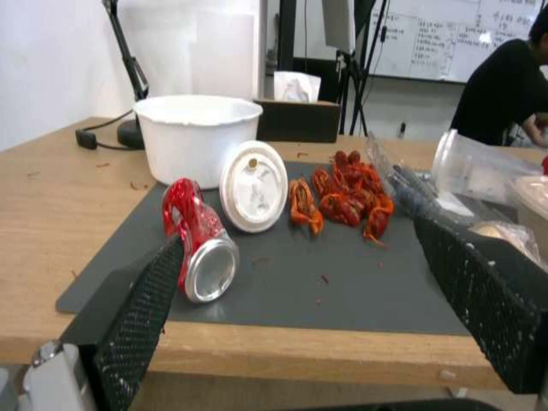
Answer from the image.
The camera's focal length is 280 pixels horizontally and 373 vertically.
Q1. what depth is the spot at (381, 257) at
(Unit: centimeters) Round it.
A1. About 35 cm

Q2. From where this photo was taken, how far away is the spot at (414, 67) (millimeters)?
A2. About 2449 mm

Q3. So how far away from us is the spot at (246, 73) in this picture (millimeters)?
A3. About 752 mm

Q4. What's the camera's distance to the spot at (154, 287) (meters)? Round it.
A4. About 0.09 m

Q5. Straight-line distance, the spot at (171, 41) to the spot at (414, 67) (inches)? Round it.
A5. About 93 in

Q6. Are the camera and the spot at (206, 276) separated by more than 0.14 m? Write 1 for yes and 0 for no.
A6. 1

